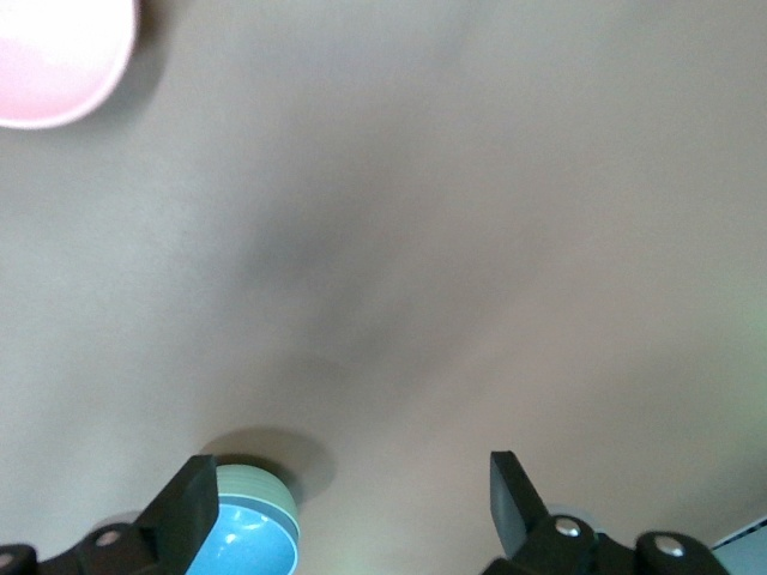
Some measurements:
1. How much approach distance remains between the fingertips and the green bowl @ (261, 491)?
9.8 in
2. How far sideways must you move the gripper to be aligned with the green bowl @ (261, 491)?
Left: 4.0 in
3. From the hand camera, give the green bowl @ (261, 491)'s vertical offset from the gripper centerline.
Down: 6.2 in
